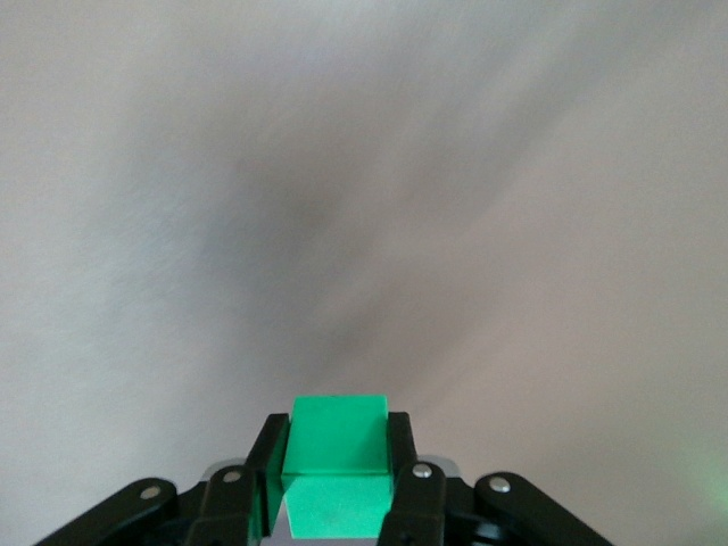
Question: Is the camera more than 500 mm away from the spot at pixel (428, 316)?
Answer: no

Question: What depth does the camera see the spot at pixel (423, 462) at? Measure in mm. No need to be exact. Answer in a sentence.
Answer: Along the camera's viewing axis, the spot at pixel (423, 462) is 119 mm out.

Question: Estimate the camera's range to the spot at pixel (587, 463). Measure in mm. No need to be exact. Answer in a sentence.
Answer: As far as I can tell, the spot at pixel (587, 463) is 381 mm from the camera.

Question: Depth order question: does the spot at pixel (125, 157) come after the spot at pixel (633, 374) going away from the camera?
Answer: no

Question: I'd like to know the distance between the spot at pixel (428, 316) and the spot at pixel (273, 271). Measure in mm. No need to be exact. Answer in a sentence.
Answer: distance from the spot at pixel (428, 316) to the spot at pixel (273, 271) is roughly 103 mm

Question: Is the spot at pixel (593, 451) nearer to the point the photo was taken from than the spot at pixel (273, 271)?
Answer: no

